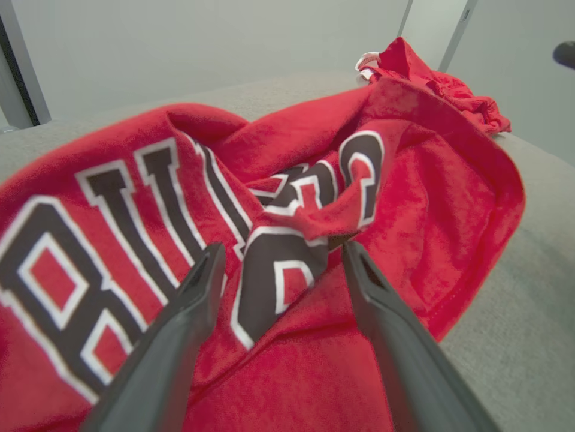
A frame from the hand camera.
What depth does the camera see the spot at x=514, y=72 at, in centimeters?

The spot at x=514, y=72 sits about 91.5 cm away.

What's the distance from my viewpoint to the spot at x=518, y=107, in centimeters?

That's 92.4 cm.

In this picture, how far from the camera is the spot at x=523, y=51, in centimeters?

Maybe 88.9 cm.

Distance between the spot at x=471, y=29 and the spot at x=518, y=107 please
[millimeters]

The distance is about 331 mm.

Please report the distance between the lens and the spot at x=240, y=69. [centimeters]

Approximately 70.8 cm.

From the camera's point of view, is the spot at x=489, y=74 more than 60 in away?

No

